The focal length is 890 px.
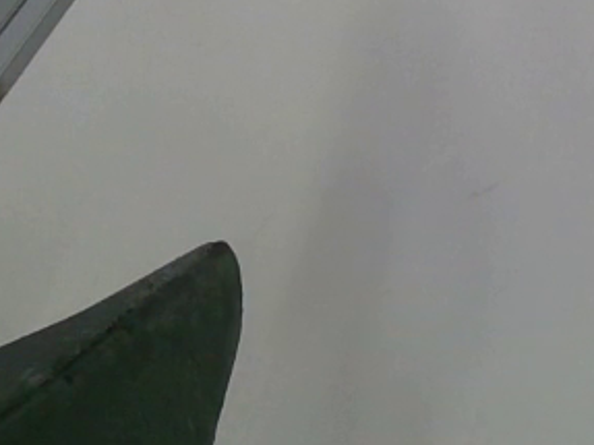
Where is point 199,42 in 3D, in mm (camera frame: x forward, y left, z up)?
(315, 32, 62)

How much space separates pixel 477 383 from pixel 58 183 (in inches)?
5.63

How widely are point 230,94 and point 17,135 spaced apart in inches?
2.63

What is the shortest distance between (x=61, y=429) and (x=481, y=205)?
187 mm

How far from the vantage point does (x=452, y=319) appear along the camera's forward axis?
0.248 metres

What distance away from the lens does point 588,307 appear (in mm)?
242

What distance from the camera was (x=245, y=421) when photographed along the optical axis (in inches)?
9.68

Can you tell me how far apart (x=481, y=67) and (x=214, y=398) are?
0.594 ft

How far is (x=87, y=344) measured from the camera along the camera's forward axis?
10.6cm

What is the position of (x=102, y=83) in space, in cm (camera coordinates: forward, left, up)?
(31.2, 6.2, 4.6)

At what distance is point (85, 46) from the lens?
0.322 meters

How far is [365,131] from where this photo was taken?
0.285 meters

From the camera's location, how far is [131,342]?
0.113 metres

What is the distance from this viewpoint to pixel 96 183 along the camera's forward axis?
0.293m

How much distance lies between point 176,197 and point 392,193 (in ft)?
0.213

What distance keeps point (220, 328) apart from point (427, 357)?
111mm

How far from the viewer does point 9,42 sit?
371 mm

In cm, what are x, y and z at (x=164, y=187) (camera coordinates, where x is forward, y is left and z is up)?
(28.8, 3.8, 1.1)
